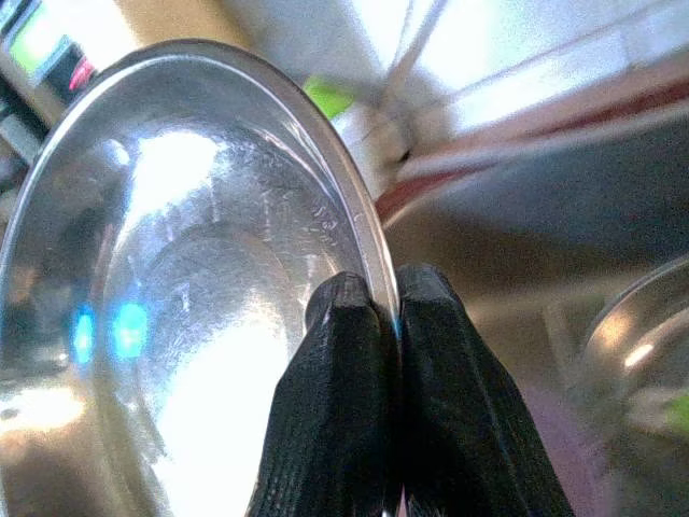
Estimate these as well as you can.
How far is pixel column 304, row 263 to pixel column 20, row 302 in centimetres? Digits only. 13.0
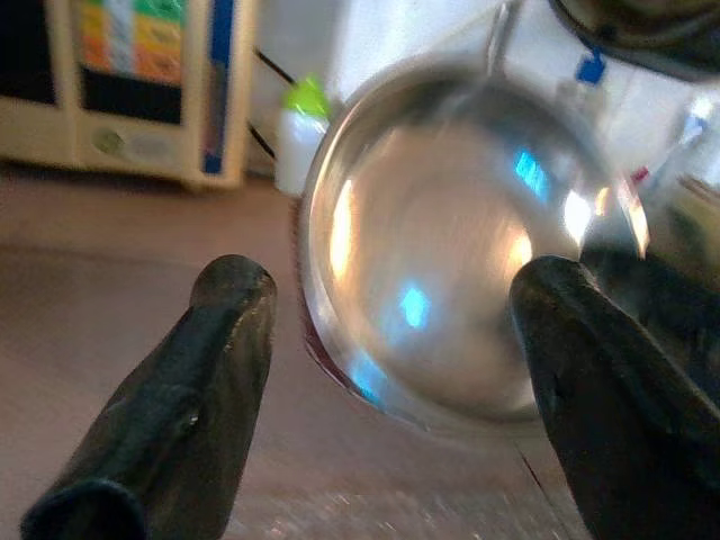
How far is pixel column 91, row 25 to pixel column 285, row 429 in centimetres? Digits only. 30.2
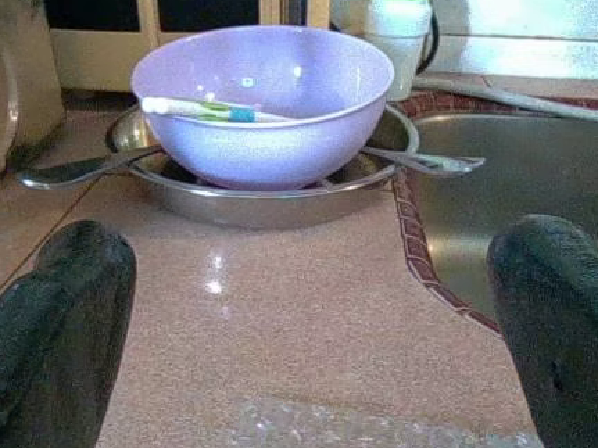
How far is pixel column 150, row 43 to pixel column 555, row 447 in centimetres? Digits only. 38.7
